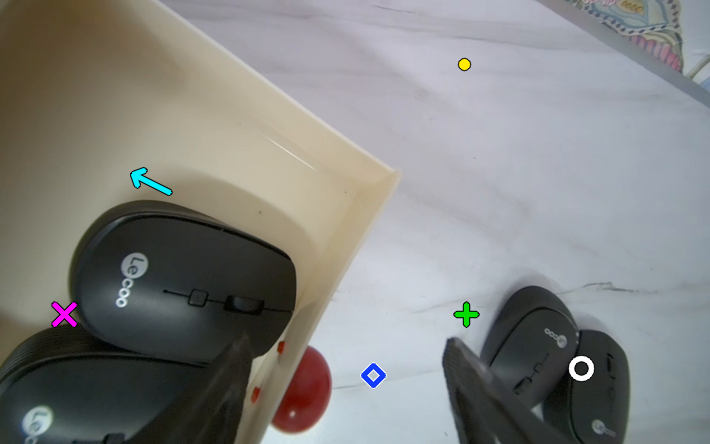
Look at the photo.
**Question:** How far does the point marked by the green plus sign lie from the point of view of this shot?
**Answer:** 0.224 meters

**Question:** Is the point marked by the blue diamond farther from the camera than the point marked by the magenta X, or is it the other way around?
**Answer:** The point marked by the blue diamond

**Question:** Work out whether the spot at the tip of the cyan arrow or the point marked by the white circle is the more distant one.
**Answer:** The point marked by the white circle

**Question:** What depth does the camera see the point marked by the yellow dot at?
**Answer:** 0.241 meters

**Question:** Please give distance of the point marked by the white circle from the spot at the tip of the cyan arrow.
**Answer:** 0.348 meters

